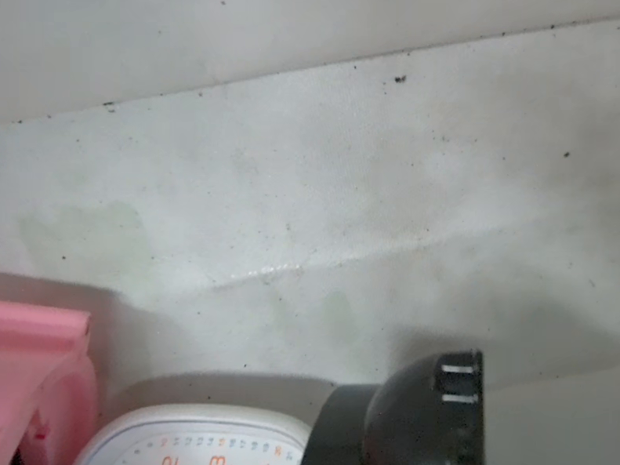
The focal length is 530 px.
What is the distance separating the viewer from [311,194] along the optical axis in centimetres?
16.1

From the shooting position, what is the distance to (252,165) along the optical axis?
15.9 cm

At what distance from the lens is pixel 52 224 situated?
0.164 m

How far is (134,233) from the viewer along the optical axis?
0.164 m

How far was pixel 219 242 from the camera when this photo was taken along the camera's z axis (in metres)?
0.164
